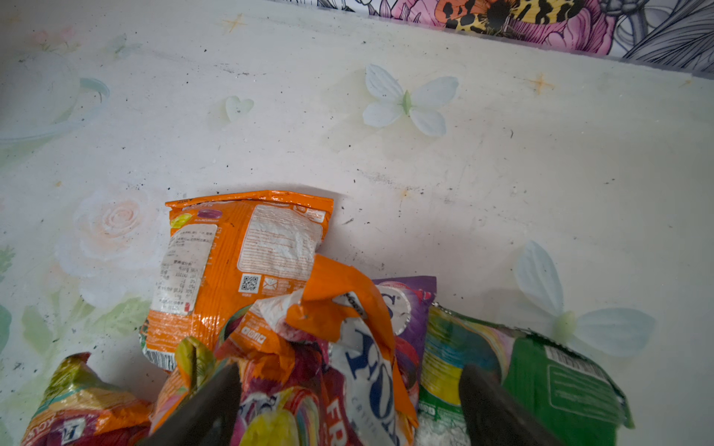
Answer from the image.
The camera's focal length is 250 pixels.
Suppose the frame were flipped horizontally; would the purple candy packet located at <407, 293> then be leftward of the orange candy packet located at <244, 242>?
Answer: yes
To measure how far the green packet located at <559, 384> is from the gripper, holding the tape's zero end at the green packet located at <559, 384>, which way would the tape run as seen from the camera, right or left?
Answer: left
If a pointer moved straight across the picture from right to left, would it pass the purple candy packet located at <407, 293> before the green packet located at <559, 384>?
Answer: no
